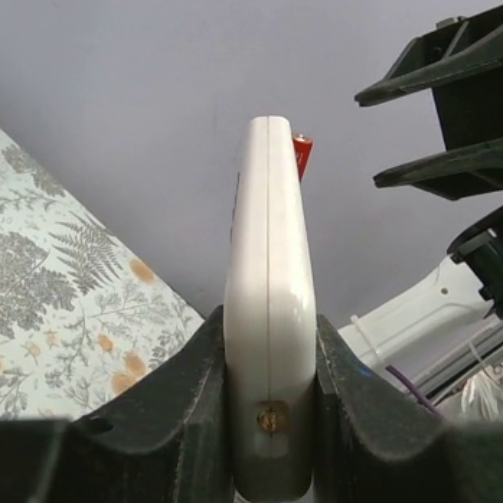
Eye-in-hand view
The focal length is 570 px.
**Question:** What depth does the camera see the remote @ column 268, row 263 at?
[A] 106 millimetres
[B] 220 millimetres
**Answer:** [A]

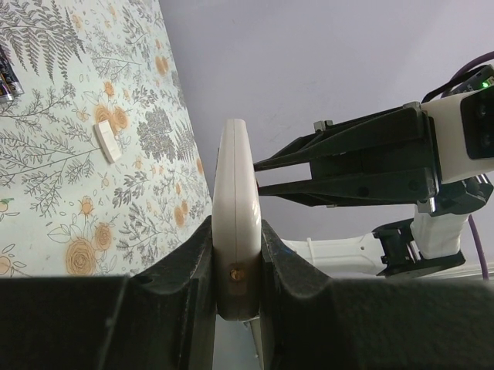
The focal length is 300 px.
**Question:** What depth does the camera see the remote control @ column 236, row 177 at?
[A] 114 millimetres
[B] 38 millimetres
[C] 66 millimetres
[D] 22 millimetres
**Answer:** [A]

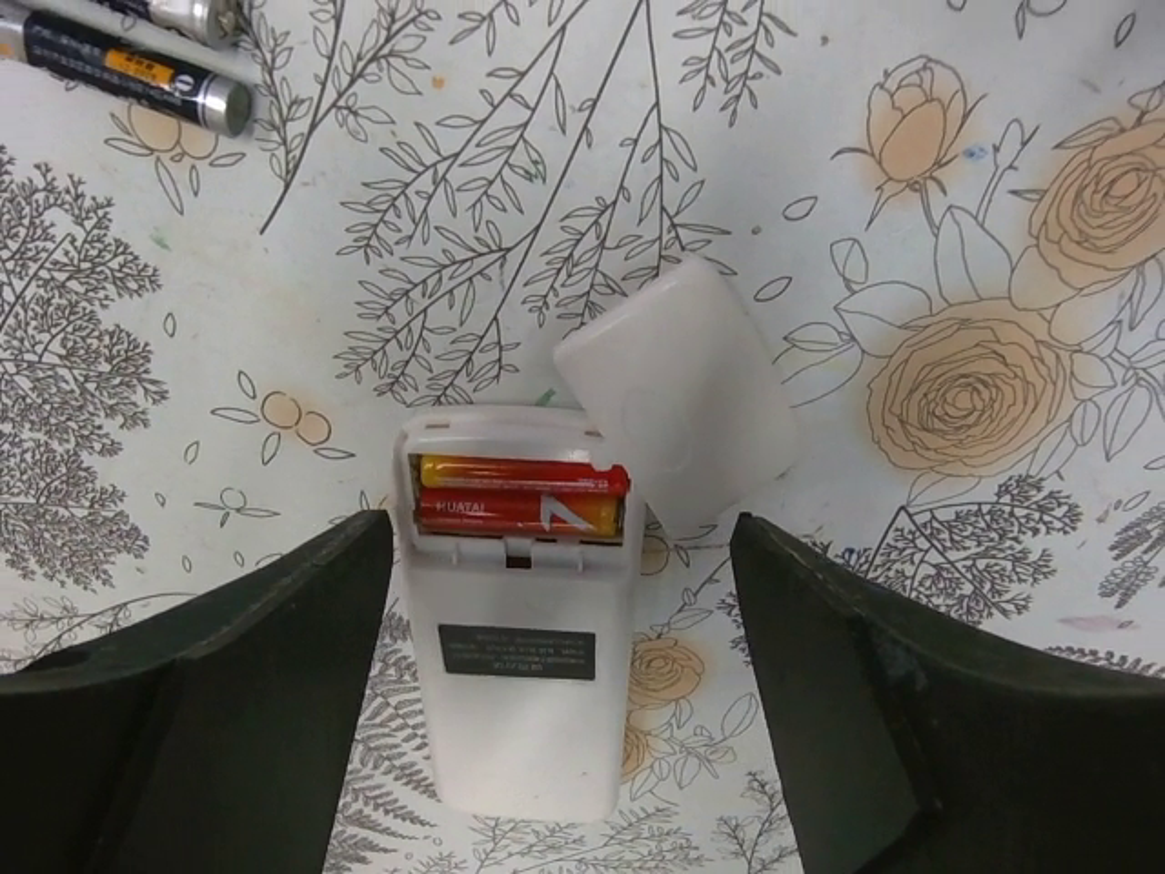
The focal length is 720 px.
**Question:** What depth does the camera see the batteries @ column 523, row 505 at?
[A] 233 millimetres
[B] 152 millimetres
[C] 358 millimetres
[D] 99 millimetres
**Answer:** [B]

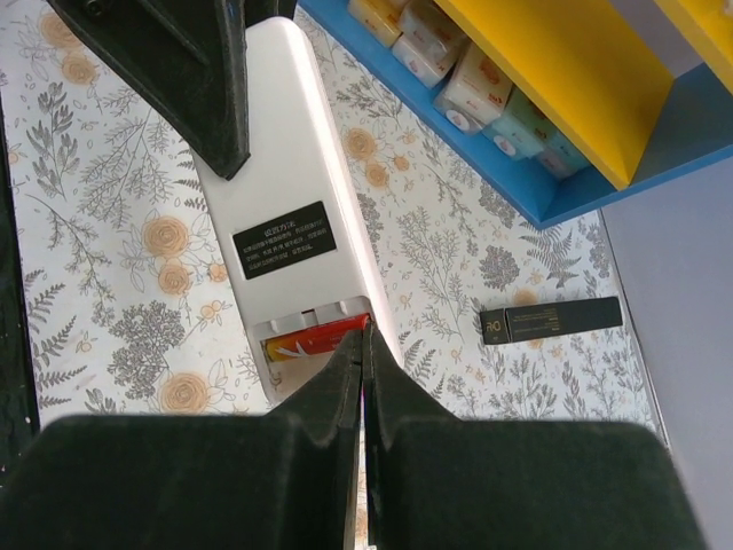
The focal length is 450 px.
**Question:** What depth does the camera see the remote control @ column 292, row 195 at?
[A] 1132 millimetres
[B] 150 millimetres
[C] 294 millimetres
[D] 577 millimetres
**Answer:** [B]

